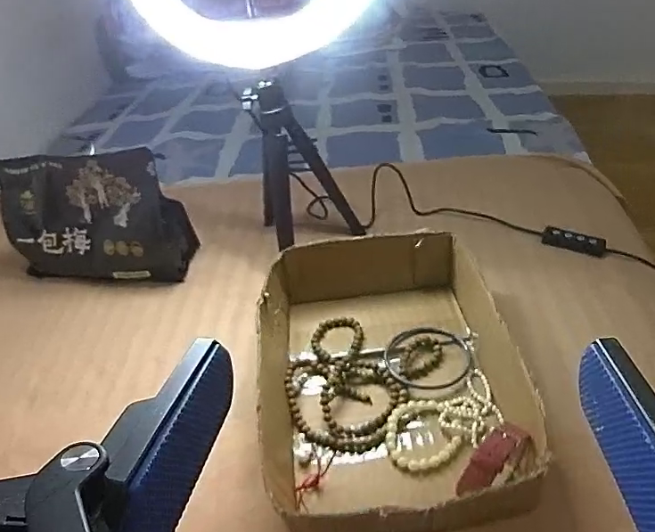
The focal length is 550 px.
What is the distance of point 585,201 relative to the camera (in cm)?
60.5

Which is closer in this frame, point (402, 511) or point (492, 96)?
point (402, 511)

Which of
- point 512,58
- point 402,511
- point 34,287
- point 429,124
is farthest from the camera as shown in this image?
point 512,58

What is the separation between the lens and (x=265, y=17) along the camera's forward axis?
17.53 inches

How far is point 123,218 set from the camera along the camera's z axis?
551 millimetres

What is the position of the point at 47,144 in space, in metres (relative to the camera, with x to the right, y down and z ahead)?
(-0.601, -0.235, 1.036)

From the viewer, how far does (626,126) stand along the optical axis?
4.862 feet

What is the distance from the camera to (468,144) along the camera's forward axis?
0.78m

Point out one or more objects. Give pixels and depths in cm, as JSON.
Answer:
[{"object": "jewelry", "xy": [396, 401], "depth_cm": 40.9}, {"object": "box", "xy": [409, 512], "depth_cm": 28.3}]

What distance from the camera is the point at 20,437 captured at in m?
0.42

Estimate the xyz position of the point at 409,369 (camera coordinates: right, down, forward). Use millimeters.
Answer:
(64, 83, 431)

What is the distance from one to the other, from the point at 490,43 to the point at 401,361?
1071 millimetres

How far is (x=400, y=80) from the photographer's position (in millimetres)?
1044

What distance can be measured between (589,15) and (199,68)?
1.26m

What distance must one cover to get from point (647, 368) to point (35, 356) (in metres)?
0.57

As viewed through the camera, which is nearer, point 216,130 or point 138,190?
point 138,190

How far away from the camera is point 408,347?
1.466 feet

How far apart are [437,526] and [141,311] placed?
0.37m
